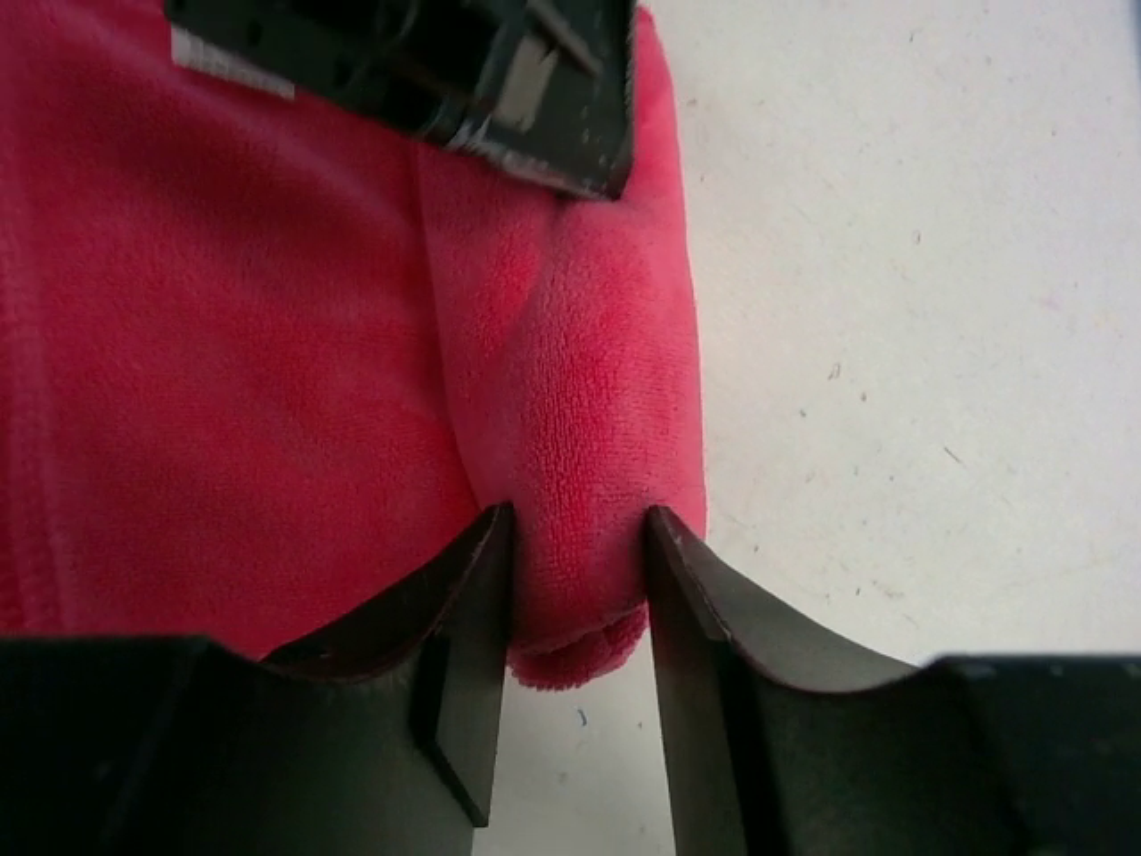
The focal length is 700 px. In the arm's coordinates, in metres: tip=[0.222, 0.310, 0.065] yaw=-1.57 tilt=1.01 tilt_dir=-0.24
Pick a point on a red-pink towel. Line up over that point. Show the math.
Red-pink towel: at (298, 337)
Going straight down, the gripper lands at: (578, 523)
Offset right in the picture ≈ -0.058 m
Offset up in the picture ≈ 0.043 m
Picture right, in the arm's axes = (cos(yaw), sin(yaw)) = (cos(-1.57), sin(-1.57)) = (0.001, -1.000)
Picture up, in the arm's axes = (-sin(yaw), cos(yaw)) = (1.000, 0.001)
Move = offset right × picture right + offset up × picture up = -0.058 × (0.001, -1.000) + 0.043 × (1.000, 0.001) = (0.043, 0.058) m
Goal = tip + move = (0.222, 0.310) + (0.043, 0.058) = (0.265, 0.368) m
Length of the move = √(0.043² + 0.058²) = 0.072 m
Lined up before the move (within 0.02 m)? 0.072 ≥ 0.02, so no
